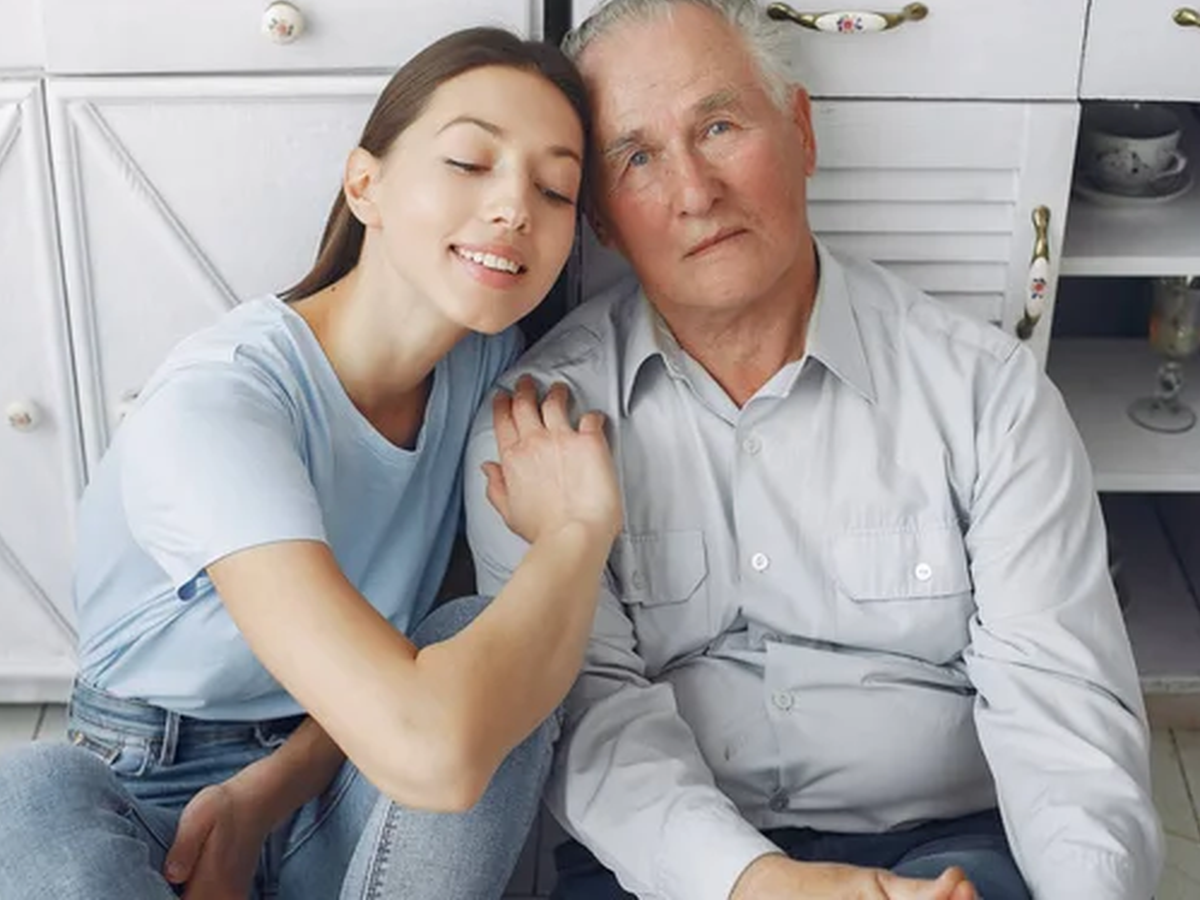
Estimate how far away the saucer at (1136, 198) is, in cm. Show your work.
Edges: (1072, 192), (1191, 185)
Physical size: about 14.1 cm
Size in pixels = sqrt((1191 - 1072)^2 + (192 - 185)^2) = 119 px
Focal length: about 1930 px
Distance = focal length * physical size / size in pixels = 1930 * 14.1 / 119 = 228.7 cm
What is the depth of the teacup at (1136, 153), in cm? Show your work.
Edges: (1076, 158), (1182, 158)
Physical size: about 12.6 cm
Size in pixels = 1182 - 1076 = 106 px
Distance = focal length * physical size / size in pixels = 1930 * 12.6 / 106 = 229.4 cm
